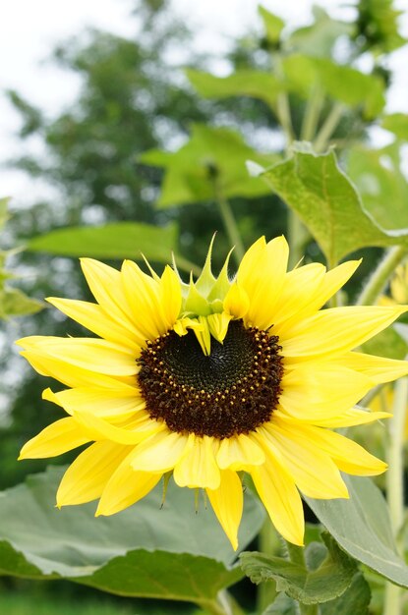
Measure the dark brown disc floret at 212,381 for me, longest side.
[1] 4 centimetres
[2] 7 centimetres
[2]
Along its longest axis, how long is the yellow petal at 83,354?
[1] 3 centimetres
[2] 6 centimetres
[2]
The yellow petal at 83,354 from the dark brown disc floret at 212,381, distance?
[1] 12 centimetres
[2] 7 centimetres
[2]
